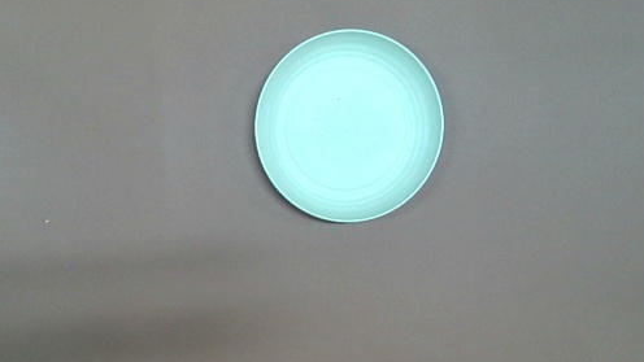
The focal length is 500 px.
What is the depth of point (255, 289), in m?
0.644
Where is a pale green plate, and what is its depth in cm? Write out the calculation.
Position in the image: (348, 122)
Edge pixels: (349, 30), (349, 221)
Apparent size = 221 - 30 = 191 px
True size ≈ 22.7 cm
Depth = focal length * true size / apparent size = 500 * 22.7 / 191 = 59.4 cm
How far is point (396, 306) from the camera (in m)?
0.651
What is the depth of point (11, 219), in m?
0.626
